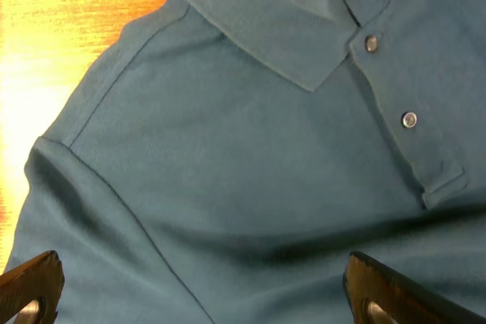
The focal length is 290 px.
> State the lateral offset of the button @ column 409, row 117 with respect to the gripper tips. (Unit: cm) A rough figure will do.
It comes to 13 centimetres right.
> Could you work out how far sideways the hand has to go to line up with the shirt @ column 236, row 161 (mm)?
Maybe 22 millimetres right.
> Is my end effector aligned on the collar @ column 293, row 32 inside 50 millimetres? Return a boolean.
false
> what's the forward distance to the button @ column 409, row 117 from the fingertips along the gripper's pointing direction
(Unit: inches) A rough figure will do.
Approximately 4 inches.
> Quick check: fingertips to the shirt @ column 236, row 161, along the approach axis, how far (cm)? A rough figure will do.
About 11 centimetres.
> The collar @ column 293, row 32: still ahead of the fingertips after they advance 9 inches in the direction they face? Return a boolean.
false
